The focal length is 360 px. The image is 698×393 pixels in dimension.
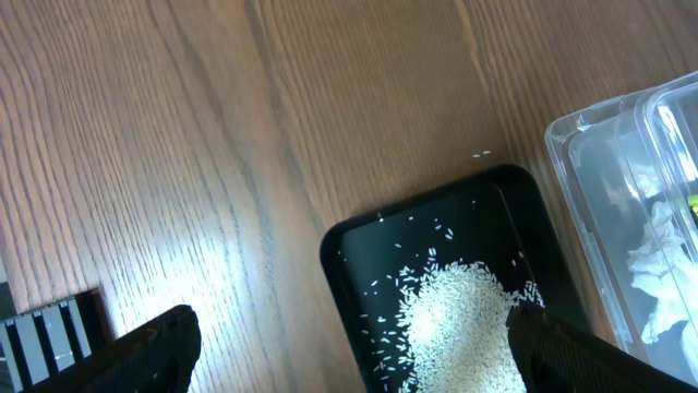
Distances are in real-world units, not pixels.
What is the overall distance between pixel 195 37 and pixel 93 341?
10.91 inches

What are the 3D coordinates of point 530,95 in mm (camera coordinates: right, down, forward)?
(172, -98, 337)

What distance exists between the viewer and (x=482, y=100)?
33.3 cm

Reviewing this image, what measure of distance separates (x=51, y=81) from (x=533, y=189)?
0.428m

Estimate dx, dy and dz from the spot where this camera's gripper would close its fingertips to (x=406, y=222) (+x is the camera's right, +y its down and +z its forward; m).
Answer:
(0.050, -0.012, 0.222)

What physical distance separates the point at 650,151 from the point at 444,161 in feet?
0.484

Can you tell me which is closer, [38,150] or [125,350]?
[125,350]

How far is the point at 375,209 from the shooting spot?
0.318 meters

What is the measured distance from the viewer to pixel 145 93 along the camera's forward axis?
0.315 m

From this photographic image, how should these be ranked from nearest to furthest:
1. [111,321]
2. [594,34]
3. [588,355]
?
[588,355] < [111,321] < [594,34]

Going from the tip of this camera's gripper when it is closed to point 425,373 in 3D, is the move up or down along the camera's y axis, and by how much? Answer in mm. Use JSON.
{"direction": "down", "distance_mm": 120}

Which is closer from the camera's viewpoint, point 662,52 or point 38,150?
point 38,150

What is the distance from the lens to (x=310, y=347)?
307mm

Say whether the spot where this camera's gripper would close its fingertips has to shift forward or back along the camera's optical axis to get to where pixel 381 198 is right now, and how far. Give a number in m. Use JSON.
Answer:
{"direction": "forward", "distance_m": 0.225}

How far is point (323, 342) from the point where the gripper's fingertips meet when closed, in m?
0.233

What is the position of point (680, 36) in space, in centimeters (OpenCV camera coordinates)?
(32.8, -16.1, 35.1)

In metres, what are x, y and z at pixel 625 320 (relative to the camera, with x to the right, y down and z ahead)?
(0.253, 0.113, 0.323)

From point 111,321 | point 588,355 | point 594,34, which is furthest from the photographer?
point 594,34

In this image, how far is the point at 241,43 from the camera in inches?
12.74

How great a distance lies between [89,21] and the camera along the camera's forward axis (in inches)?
12.48

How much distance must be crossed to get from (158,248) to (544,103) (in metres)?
0.379

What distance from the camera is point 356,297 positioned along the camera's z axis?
0.310m

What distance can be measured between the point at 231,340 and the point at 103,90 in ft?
0.817

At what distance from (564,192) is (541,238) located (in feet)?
0.196

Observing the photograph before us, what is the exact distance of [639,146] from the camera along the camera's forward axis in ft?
0.870

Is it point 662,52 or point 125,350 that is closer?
point 125,350

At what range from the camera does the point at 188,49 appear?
12.61 inches
